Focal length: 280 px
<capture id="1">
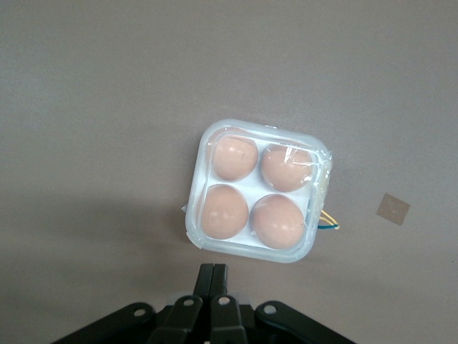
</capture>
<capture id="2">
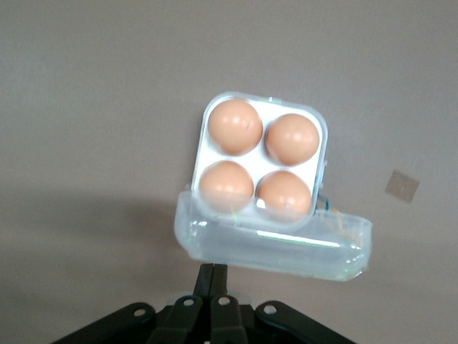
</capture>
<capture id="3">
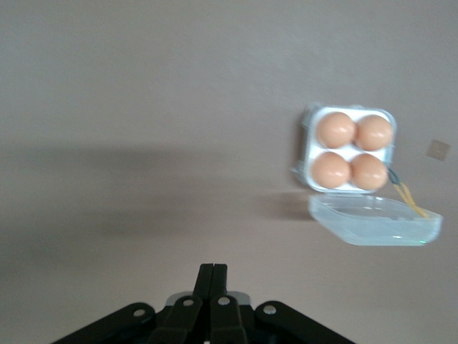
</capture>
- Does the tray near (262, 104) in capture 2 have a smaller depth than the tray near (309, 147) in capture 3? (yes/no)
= yes
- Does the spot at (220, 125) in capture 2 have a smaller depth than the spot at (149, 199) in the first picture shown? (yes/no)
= yes
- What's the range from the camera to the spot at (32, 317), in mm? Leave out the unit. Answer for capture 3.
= 368
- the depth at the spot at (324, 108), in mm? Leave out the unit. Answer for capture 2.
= 257
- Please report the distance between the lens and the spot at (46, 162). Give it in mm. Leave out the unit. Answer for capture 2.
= 242
